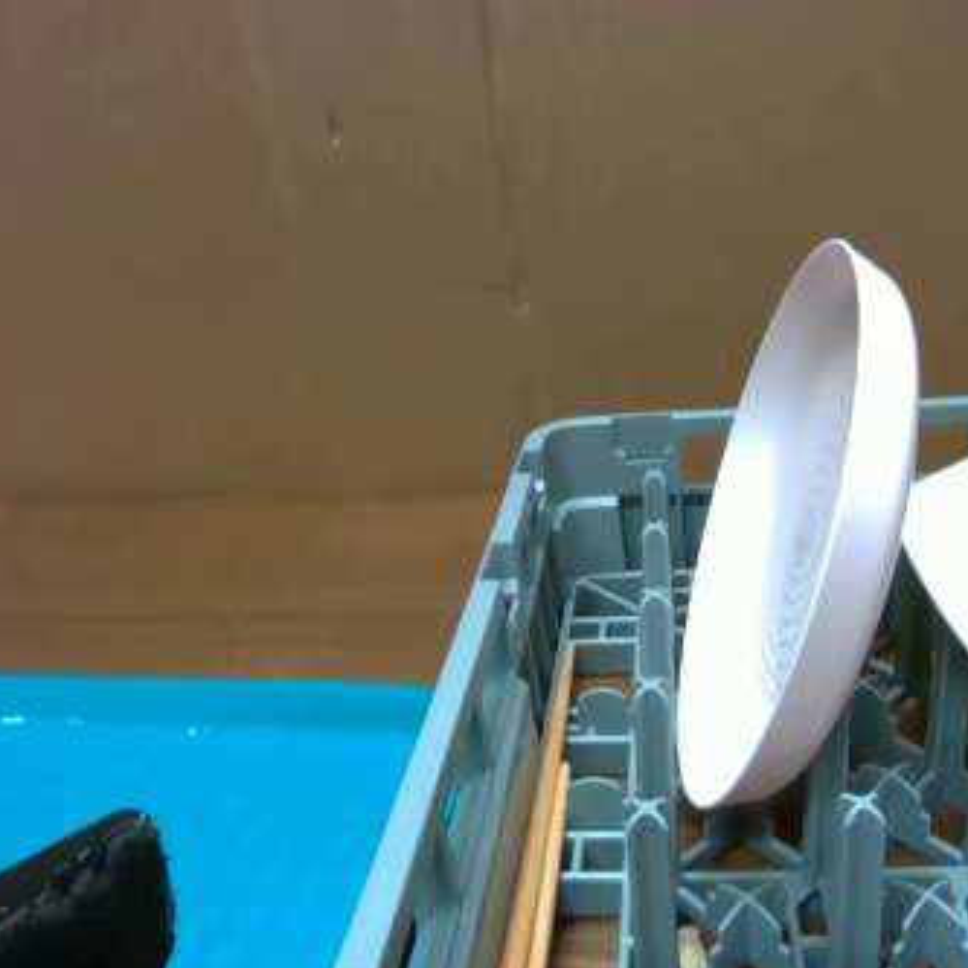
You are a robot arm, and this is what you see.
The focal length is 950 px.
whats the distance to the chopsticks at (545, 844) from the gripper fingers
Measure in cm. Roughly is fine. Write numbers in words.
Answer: Twenty-four centimetres
